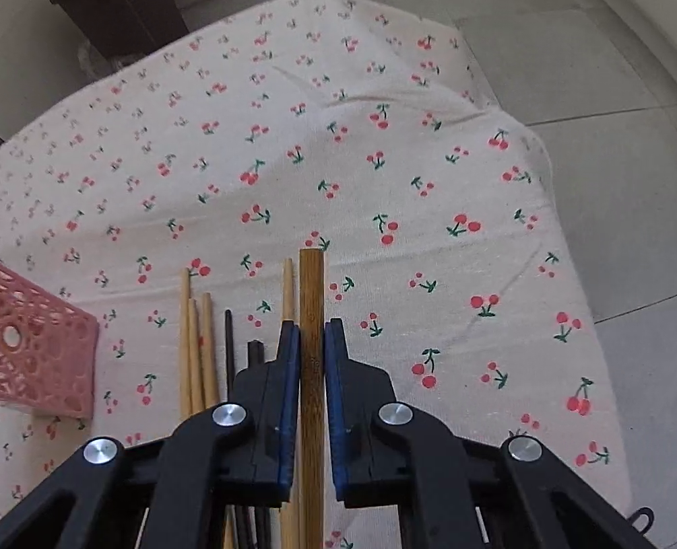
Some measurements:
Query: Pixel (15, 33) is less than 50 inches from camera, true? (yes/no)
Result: yes
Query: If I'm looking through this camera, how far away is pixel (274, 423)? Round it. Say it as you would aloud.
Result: three inches
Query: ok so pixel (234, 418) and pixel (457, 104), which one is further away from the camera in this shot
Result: pixel (457, 104)
